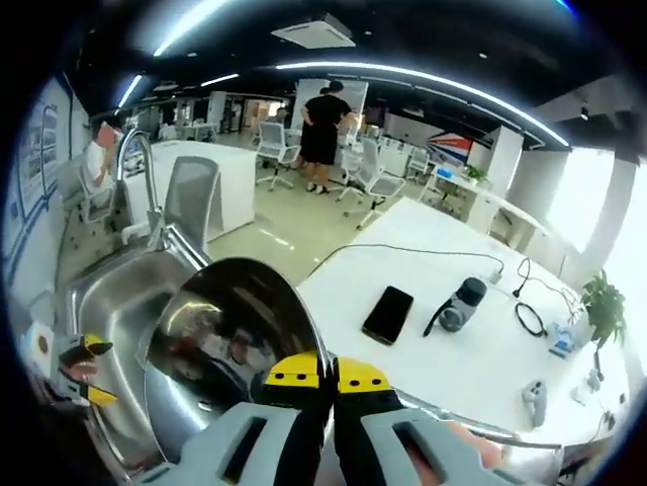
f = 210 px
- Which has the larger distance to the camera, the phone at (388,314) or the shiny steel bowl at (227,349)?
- the phone
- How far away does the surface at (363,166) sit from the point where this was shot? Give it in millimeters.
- 2239mm
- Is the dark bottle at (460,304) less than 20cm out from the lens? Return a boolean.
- false
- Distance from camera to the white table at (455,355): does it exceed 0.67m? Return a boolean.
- false
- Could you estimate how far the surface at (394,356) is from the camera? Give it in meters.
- 0.363m
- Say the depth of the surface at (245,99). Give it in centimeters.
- 433.5cm
